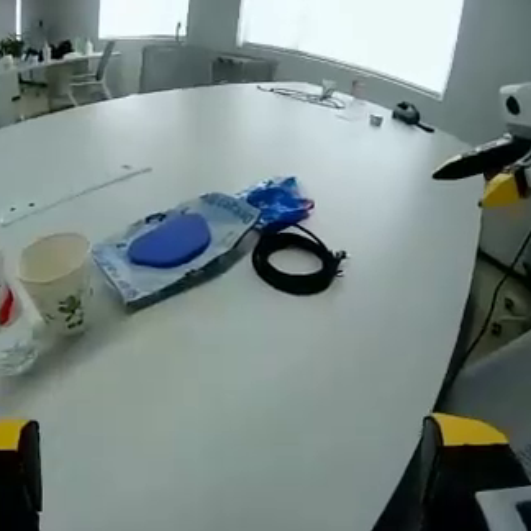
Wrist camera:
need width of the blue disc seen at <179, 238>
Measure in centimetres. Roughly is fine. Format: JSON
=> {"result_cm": 10}
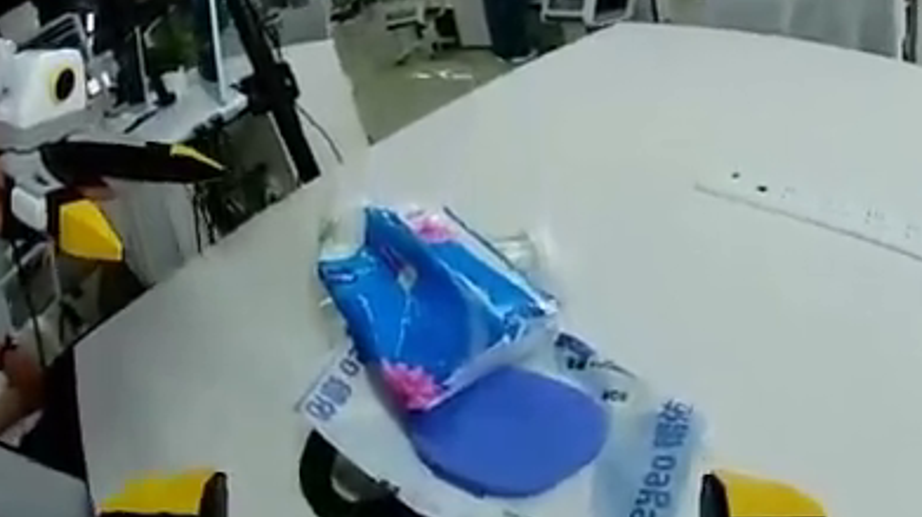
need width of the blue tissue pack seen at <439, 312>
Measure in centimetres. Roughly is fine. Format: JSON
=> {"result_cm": 11}
